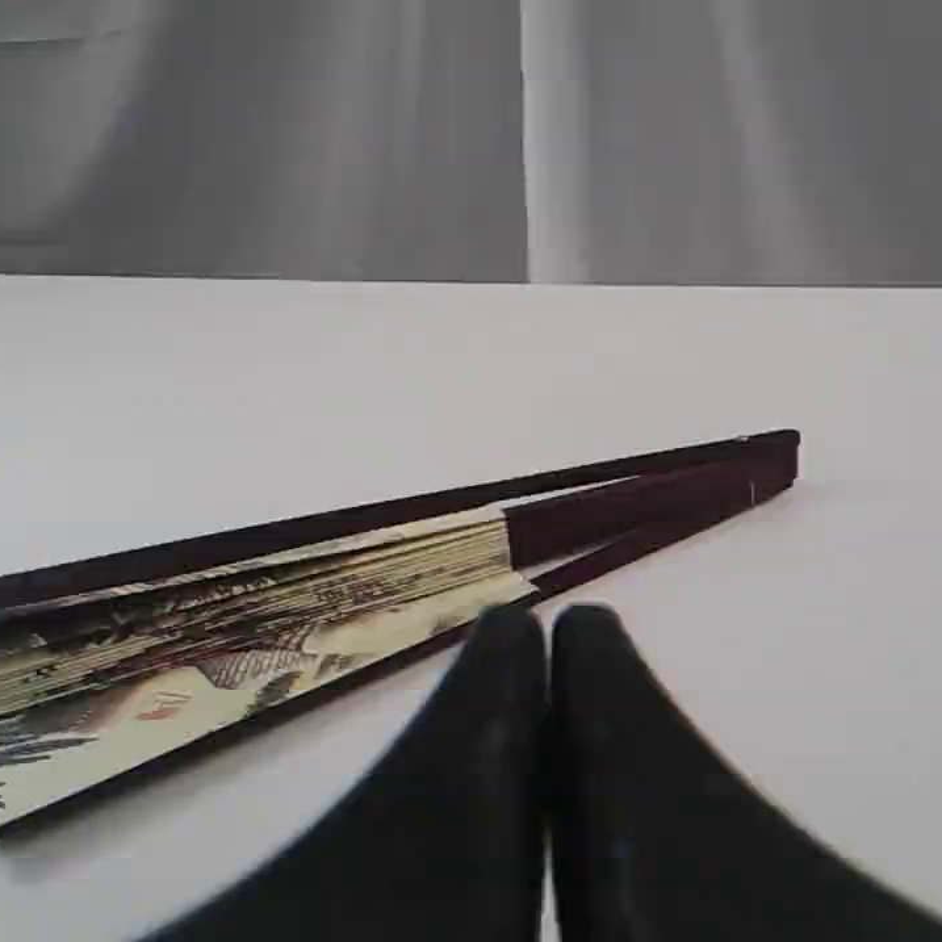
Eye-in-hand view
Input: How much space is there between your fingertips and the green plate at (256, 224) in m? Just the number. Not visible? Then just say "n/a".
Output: n/a
Input: Give a pixel on a fan, and its distance along the optical axis in m. Not visible? Then just say "n/a".
Output: (308, 612), 0.437 m
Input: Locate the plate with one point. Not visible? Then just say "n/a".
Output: n/a
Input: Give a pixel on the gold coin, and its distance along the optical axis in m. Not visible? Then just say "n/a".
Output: n/a
